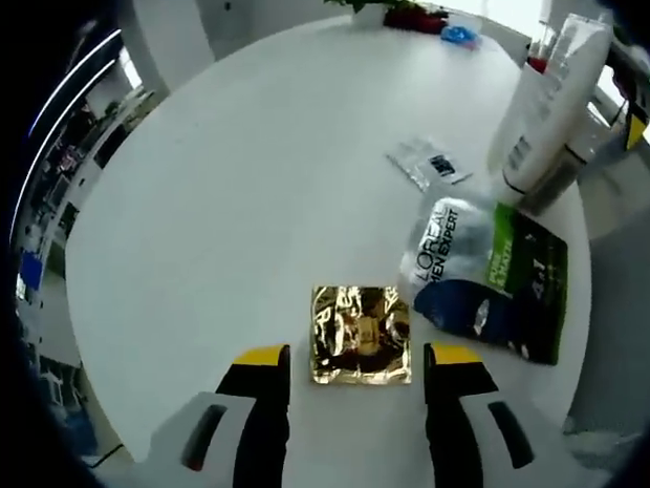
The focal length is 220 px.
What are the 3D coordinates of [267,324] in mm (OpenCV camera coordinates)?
(-40, 55, 142)

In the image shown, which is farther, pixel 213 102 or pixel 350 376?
pixel 213 102

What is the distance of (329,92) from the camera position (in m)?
0.266

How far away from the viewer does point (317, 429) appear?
10.6cm

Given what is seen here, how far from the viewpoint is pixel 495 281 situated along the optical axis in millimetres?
122

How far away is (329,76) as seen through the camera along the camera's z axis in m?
0.299

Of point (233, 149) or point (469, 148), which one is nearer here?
point (469, 148)

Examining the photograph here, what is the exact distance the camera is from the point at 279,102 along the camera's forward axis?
0.904ft

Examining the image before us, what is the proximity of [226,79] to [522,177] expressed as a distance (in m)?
0.634

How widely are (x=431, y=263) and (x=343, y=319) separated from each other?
7.0 cm

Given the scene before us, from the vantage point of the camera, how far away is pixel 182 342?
146mm

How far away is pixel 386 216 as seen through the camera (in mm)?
162

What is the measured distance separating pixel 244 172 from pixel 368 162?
0.125m

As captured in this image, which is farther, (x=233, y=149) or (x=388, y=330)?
(x=233, y=149)

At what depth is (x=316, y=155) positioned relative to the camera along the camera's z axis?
0.669 feet

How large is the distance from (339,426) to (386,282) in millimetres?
102

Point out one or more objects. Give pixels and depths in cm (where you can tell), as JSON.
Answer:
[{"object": "gold foil sachet", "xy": [361, 335], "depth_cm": 12.9}, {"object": "small clear sachet", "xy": [428, 165]}, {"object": "white tube", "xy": [540, 97]}, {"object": "white round table", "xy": [255, 171], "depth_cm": 21.0}]

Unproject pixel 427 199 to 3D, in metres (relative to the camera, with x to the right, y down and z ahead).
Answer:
(0.081, -0.036, 0.162)
